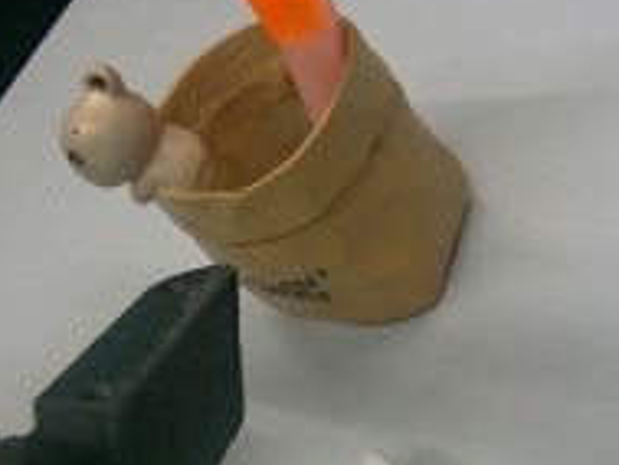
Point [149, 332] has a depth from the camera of 3 inches.
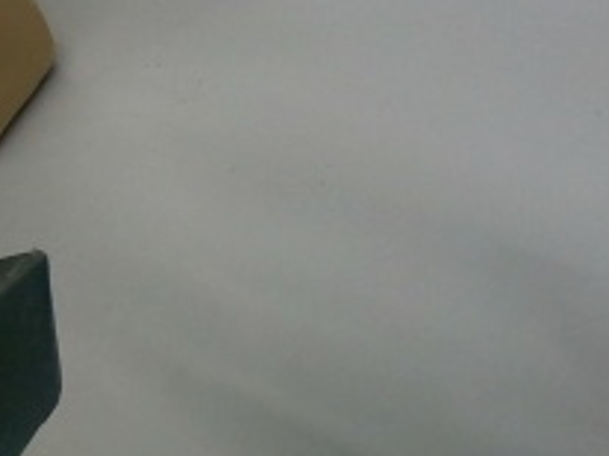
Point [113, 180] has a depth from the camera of 7 inches.
